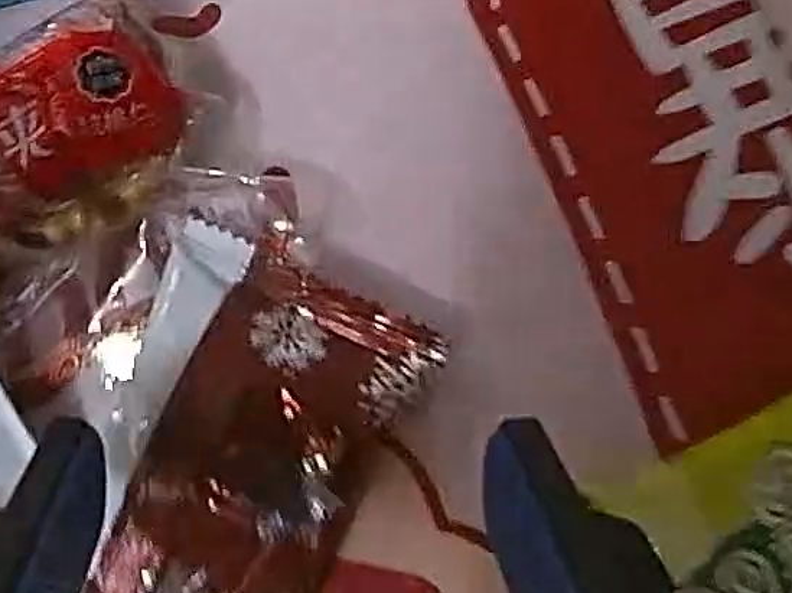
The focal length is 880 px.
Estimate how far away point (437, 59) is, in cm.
17.6
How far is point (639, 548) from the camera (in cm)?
8.8
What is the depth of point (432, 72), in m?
0.18
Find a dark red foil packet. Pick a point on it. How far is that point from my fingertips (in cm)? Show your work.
Where the fingertips would meet: pixel (299, 451), depth ≈ 12.9 cm
Dark red foil packet: pixel (237, 507), depth ≈ 14.2 cm
Forward = object depth - fingertip depth = 14.2 - 12.9 = 1.3 cm
Right of the fingertips ≈ -1.0 cm
Down from the fingertips ≈ 1.4 cm
Total distance = √(forward² + right² + down²) = √(1.3² + (-1.0)² + 1.4²) = 2.2 cm
